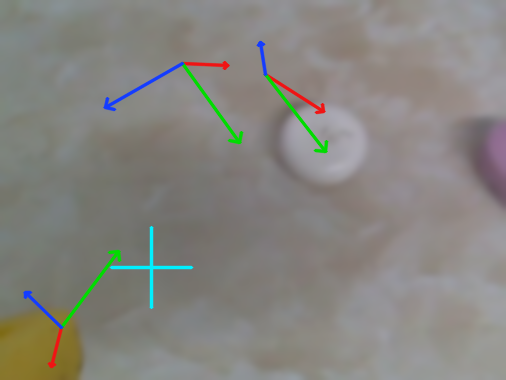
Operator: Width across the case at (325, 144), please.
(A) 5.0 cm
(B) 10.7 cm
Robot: (A) 5.0 cm
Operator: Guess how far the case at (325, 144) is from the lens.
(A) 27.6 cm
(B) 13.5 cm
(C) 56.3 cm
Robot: (A) 27.6 cm
